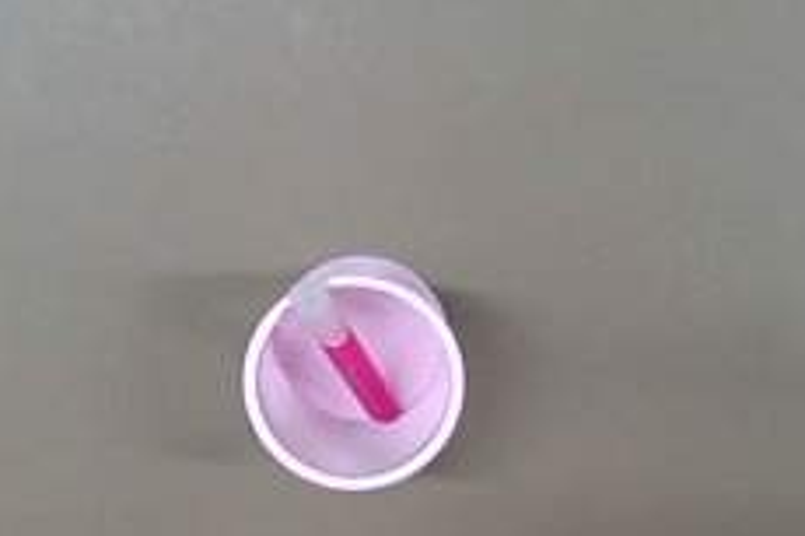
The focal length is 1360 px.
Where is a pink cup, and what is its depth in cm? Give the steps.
Location: (306, 415)
Edge pixels: (277, 459), (438, 298)
Size in pixels = √((438 − 277)² + (459 − 298)²) = 228 px
True size ≈ 9.4 cm
Distance from the camera = focal length × true size / size in pixels = 1360 × 9.4 / 228 = 56.1 cm
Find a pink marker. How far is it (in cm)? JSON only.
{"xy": [313, 306], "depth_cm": 60.4}
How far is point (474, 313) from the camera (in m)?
0.645
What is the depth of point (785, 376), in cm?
64.4
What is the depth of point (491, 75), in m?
0.627
